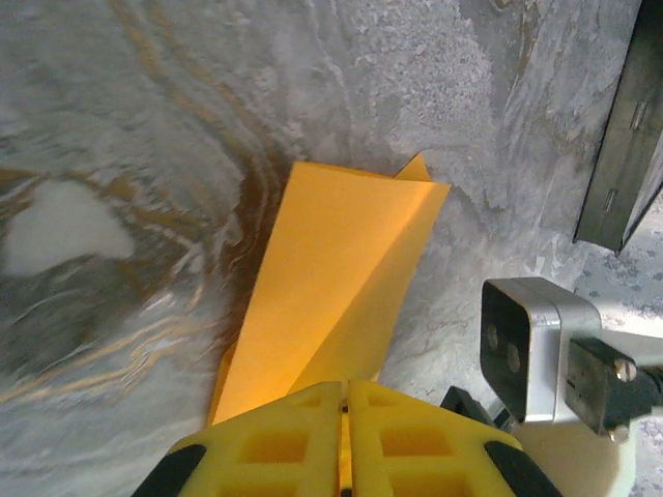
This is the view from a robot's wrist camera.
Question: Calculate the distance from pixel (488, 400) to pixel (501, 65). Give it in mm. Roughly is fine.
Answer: 332 millimetres

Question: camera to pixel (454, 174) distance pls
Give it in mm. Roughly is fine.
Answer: 181 millimetres

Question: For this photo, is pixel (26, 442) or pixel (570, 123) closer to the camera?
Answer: pixel (26, 442)

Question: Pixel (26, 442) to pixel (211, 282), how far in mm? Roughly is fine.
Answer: 51 millimetres

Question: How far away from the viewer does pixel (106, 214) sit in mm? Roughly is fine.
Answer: 81 millimetres

